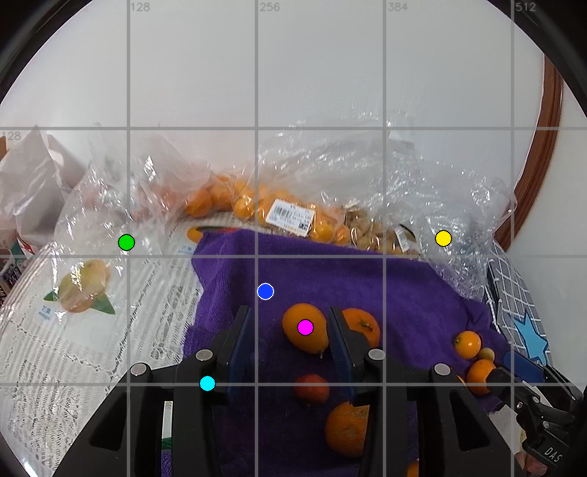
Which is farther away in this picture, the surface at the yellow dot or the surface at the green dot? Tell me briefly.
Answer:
The surface at the yellow dot is further away.
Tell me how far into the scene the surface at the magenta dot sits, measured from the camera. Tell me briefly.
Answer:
Looks like 15.2 cm.
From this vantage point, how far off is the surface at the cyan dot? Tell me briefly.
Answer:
Its depth is about 6.6 cm.
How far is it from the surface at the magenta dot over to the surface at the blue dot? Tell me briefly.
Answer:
Straight line: 6.0 cm.
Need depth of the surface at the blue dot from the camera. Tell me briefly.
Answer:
Maybe 19.9 cm.
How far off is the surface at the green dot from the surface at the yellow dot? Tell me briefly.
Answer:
I get 41.5 cm.
